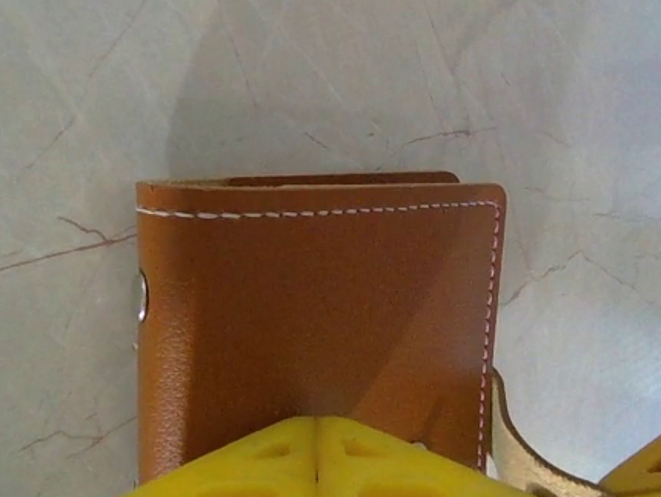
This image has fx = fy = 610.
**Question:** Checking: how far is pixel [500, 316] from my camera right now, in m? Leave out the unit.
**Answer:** 0.173

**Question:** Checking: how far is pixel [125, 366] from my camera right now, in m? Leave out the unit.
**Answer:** 0.090

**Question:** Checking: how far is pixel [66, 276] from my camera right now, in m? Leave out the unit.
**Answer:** 0.082

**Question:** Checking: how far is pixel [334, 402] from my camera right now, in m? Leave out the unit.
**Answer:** 0.098

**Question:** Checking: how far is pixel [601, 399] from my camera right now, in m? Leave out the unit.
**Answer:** 0.238

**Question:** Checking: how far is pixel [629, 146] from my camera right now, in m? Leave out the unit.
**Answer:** 0.234

